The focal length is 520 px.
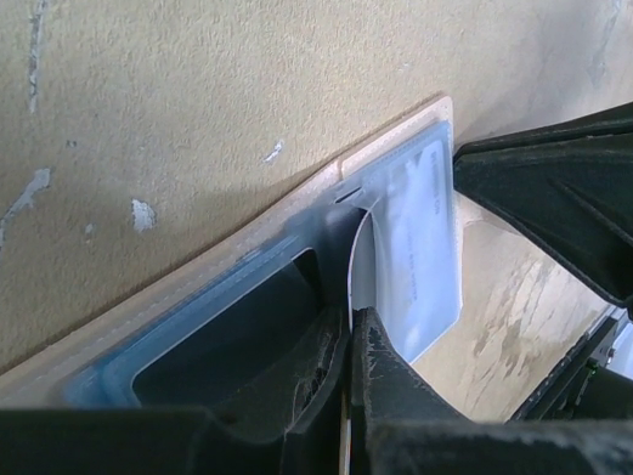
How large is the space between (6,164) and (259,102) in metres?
0.054

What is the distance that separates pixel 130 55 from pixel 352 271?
0.296 feet

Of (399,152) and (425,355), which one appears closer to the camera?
(399,152)

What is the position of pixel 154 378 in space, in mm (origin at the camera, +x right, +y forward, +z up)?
(-37, 127, -33)

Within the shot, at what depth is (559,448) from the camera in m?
0.030

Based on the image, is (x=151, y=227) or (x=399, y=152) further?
(x=399, y=152)

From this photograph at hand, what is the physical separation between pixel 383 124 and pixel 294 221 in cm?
4.4

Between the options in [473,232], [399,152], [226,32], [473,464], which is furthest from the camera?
[473,232]

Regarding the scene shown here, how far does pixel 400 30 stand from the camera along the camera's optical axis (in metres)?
0.153

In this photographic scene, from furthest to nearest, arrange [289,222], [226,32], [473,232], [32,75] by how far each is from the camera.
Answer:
1. [473,232]
2. [289,222]
3. [226,32]
4. [32,75]

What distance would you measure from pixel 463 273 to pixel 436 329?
31mm

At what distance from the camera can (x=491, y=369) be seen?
306 mm

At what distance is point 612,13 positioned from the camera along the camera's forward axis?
270 millimetres

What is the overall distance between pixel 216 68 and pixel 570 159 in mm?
118

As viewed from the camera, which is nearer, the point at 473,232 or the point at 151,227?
the point at 151,227

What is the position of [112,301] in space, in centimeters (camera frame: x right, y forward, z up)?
(-4.3, 11.7, -1.4)

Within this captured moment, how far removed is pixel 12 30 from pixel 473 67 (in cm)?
14.8

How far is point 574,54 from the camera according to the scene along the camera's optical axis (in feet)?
0.817

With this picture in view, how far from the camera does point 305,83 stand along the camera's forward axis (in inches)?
5.30

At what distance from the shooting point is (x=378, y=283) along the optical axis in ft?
0.586

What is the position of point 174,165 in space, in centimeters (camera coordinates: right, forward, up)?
(-3.0, 11.7, 1.6)

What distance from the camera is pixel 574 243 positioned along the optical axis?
18.5 centimetres

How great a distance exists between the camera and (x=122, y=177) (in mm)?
110
